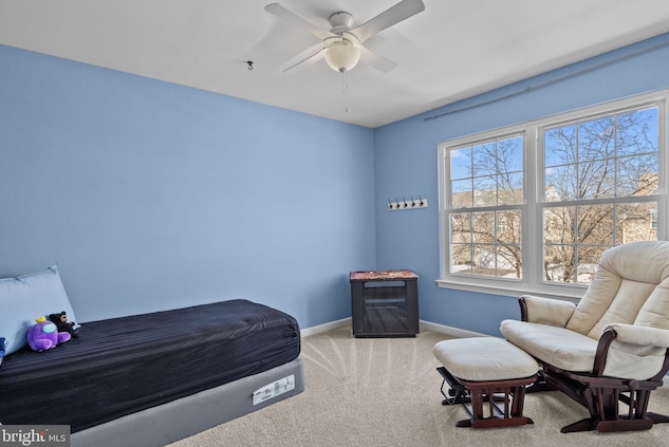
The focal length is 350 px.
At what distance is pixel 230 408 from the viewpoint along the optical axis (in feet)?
7.39

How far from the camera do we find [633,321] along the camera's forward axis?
2.25m

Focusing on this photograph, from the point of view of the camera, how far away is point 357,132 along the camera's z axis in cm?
446

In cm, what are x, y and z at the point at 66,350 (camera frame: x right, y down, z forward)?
(-149, 70, 195)

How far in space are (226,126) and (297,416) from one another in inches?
100

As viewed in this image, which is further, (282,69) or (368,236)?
(368,236)

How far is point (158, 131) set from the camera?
116 inches

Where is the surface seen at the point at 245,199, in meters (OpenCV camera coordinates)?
(-0.88, -0.24, 3.46)

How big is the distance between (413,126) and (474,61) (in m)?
1.39

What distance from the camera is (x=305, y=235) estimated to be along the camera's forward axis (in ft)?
12.9

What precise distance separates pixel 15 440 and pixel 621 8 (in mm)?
3885

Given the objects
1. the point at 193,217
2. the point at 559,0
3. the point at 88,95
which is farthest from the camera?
the point at 193,217

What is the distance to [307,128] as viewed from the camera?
155 inches

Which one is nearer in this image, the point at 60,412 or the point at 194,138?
the point at 60,412

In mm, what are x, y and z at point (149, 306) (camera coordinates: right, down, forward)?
(-1509, 681, 2866)

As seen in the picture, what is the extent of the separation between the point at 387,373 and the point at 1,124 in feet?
10.8

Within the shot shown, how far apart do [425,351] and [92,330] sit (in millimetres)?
2719

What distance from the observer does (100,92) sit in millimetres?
2687

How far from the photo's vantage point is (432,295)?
156 inches

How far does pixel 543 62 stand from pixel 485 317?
2.33m

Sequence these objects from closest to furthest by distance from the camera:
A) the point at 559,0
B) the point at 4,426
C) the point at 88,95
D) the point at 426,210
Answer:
the point at 4,426, the point at 559,0, the point at 88,95, the point at 426,210

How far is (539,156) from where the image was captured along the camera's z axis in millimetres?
3177

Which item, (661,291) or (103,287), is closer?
(661,291)
